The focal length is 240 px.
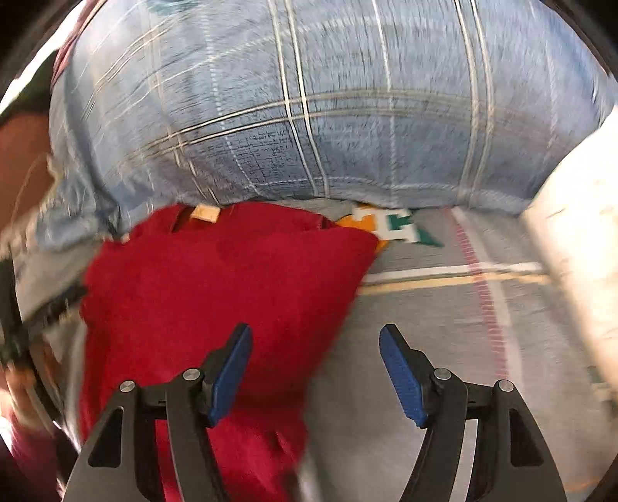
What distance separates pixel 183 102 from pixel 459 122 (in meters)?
0.224

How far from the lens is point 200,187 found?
0.715ft

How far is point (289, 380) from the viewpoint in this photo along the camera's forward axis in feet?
0.406

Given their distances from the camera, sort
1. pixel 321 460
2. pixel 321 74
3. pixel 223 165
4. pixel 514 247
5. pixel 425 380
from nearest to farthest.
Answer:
pixel 425 380 → pixel 321 460 → pixel 321 74 → pixel 514 247 → pixel 223 165

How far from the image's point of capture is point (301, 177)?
194 millimetres

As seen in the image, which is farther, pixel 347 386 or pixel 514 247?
pixel 514 247

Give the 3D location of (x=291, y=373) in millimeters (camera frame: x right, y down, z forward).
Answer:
(-12, 63, 125)

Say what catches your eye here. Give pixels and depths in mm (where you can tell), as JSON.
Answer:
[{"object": "white cushion", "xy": [579, 239]}, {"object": "sheet", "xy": [425, 309], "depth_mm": 144}]

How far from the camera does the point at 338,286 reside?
0.494 feet

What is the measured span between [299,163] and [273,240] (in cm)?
6.7

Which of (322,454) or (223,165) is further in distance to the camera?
(223,165)

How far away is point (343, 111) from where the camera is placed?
140 millimetres

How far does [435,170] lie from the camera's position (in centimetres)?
15.4

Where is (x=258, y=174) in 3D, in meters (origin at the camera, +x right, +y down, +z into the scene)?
(-0.048, -0.079, 0.199)

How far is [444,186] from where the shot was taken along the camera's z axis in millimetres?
162

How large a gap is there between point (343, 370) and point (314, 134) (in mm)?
162

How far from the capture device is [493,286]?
13.5 cm

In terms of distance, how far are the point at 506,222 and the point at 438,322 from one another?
4.85 inches
